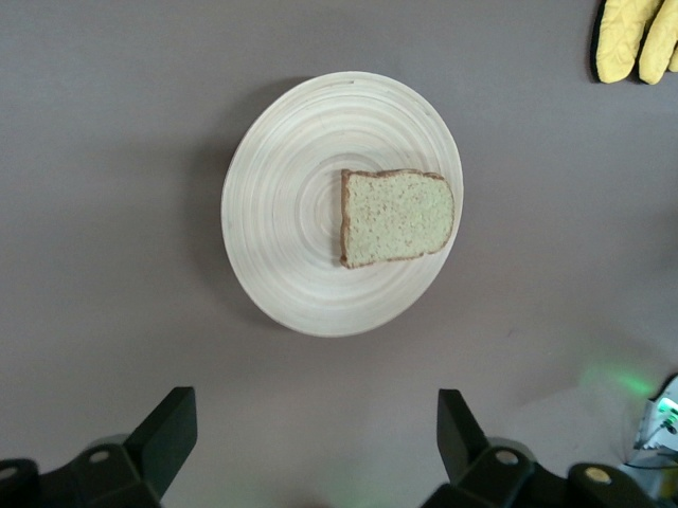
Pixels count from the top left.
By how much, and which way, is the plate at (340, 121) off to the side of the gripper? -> Close to 8 millimetres to the right.
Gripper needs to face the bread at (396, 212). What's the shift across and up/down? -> The offset is 75 millimetres to the right and 89 millimetres up.
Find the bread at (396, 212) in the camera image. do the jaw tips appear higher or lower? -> In the camera image, the jaw tips appear lower than the bread at (396, 212).
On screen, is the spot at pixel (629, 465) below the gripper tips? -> Yes.
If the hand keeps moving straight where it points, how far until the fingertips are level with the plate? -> Approximately 301 millimetres.
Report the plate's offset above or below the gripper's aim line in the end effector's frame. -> 187 millimetres up in the tool frame.
